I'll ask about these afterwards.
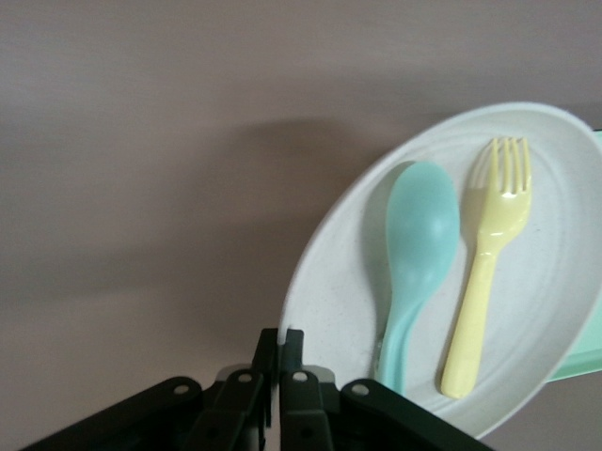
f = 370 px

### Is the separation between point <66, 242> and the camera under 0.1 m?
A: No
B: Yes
A

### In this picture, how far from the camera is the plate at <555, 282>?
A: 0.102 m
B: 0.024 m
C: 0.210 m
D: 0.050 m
C

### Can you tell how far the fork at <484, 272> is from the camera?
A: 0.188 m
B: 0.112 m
A

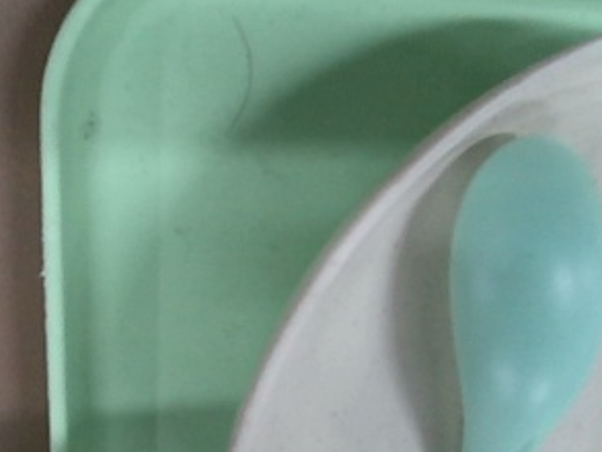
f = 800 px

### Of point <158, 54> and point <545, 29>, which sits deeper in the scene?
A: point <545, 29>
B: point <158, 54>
A

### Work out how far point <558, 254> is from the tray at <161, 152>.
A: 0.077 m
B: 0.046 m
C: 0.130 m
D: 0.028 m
A

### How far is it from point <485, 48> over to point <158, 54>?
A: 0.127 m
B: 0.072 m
B

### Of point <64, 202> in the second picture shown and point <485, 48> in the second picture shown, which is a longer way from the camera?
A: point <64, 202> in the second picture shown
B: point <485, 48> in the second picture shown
B

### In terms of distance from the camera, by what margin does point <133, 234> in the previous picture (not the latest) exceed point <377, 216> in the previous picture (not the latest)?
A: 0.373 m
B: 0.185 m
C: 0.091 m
C

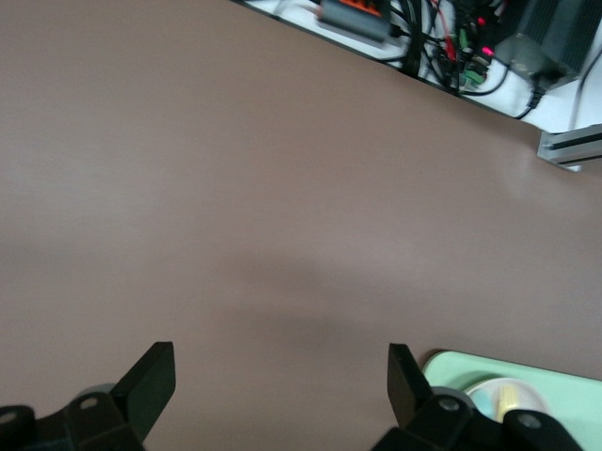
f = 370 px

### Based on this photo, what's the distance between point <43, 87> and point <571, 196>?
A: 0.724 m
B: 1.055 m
A

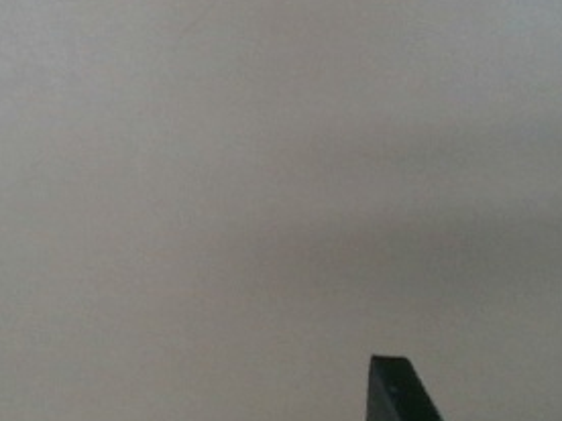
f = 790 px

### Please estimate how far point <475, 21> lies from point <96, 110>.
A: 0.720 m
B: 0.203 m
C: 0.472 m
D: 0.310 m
D

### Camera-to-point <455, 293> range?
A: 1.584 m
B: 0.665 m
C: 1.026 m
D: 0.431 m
B

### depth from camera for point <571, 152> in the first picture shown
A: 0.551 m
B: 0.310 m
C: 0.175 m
C

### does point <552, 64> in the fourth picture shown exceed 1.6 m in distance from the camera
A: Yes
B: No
B

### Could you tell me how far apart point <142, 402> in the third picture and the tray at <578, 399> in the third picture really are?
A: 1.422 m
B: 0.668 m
B

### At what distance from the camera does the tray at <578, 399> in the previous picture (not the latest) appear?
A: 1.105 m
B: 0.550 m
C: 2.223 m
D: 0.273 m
B

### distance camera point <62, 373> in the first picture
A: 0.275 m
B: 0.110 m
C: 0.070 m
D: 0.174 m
A

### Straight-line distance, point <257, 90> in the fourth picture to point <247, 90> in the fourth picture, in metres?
0.008 m

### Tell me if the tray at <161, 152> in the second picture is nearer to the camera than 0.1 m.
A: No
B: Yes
A

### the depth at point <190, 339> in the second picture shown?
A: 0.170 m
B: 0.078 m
A

